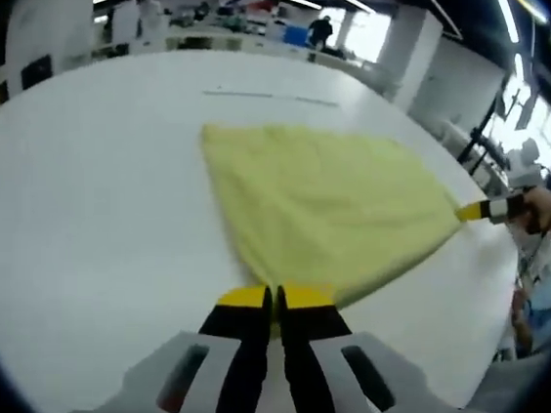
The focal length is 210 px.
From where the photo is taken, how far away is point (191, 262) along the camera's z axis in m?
0.124

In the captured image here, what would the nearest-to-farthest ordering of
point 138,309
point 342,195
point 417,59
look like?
point 138,309 < point 342,195 < point 417,59

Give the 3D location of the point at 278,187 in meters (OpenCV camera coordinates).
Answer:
(0.003, -0.016, 0.181)

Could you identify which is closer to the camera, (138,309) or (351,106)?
(138,309)

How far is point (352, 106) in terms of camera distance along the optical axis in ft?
1.457

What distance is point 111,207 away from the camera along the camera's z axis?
0.130 metres

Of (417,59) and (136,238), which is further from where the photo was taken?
(417,59)

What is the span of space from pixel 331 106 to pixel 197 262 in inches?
15.99

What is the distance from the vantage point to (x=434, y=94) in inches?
115.39

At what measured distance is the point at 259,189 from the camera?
0.173 metres

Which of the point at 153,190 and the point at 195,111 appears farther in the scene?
the point at 195,111

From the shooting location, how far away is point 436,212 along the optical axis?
0.223m

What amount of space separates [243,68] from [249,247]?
0.534 meters

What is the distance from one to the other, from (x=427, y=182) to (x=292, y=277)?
294 mm

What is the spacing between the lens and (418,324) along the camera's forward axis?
4.76 inches

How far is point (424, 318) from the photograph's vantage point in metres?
0.125

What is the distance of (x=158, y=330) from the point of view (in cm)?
8.9

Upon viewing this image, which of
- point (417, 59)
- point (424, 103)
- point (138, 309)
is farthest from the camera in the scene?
point (424, 103)

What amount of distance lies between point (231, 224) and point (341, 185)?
12.0 centimetres

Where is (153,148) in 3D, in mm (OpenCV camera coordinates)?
(-128, -60, 185)

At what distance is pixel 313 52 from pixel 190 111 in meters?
2.386

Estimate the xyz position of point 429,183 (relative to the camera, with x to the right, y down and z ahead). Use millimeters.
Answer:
(257, -36, 275)

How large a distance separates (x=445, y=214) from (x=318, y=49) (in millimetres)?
2563
